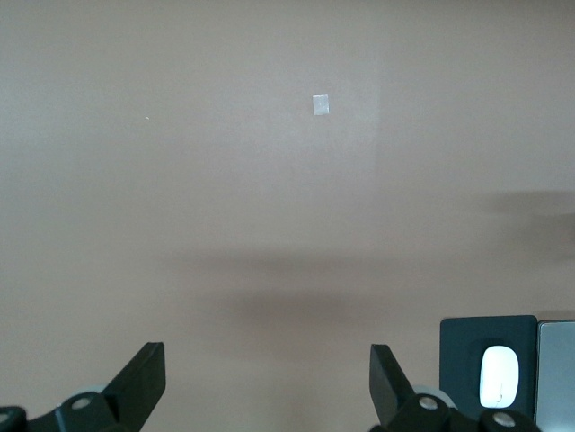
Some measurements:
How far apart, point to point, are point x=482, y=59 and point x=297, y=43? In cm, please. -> 28.5 centimeters
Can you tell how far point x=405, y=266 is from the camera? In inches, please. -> 22.8 inches
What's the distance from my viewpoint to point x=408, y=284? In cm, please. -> 58.3 centimeters
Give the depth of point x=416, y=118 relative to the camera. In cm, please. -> 54.7 centimeters
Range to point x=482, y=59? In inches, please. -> 21.0 inches
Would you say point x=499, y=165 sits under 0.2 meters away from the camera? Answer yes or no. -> No
